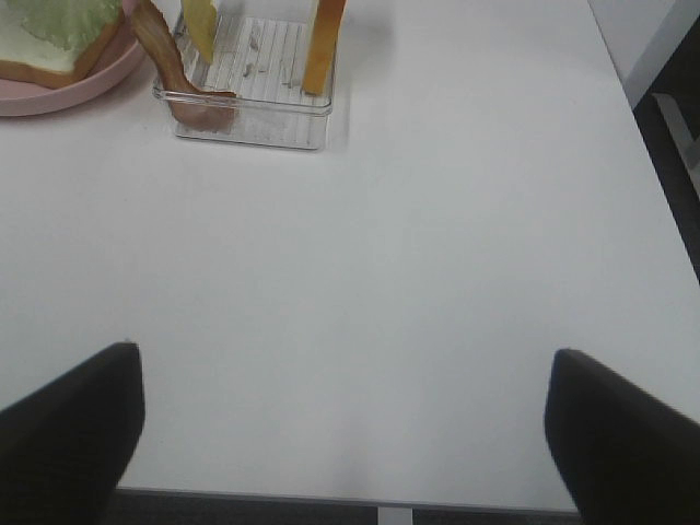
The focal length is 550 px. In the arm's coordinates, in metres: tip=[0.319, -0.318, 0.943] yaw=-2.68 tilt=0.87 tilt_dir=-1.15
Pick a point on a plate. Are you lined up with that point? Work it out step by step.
Plate: pixel (23, 98)
Going straight down, the gripper lands at: (321, 483)
Offset right in the image ≈ -0.225 m
Offset up in the image ≈ 0.263 m
Image right, in the arm's axes = (cos(yaw), sin(yaw)) = (cos(-2.68), sin(-2.68)) = (-0.895, -0.445)
Image up, in the arm's axes = (-sin(yaw), cos(yaw)) = (0.445, -0.895)
Move = offset right × image right + offset up × image up = -0.225 × (-0.895, -0.445) + 0.263 × (0.445, -0.895) = (0.318, -0.135) m
New position = tip + move = (0.319, -0.318) + (0.318, -0.135) = (0.637, -0.453) m
Length of the move = √(0.318² + (-0.135)²) = 0.345 m
Lined up (within 0.02 m)? 0.345 ≥ 0.02, so no
